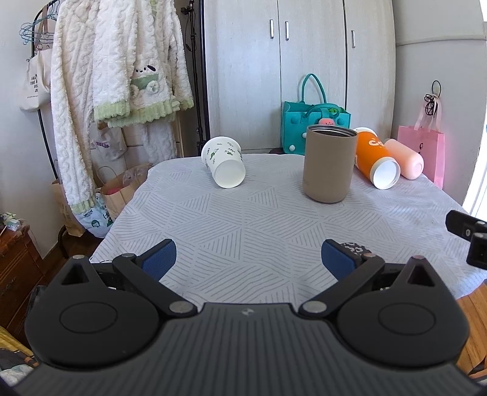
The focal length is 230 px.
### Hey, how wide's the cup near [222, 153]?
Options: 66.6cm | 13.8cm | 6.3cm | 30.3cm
6.3cm

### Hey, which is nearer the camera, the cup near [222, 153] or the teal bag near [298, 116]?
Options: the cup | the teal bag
the cup

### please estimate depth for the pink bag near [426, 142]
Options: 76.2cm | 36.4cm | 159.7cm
76.2cm

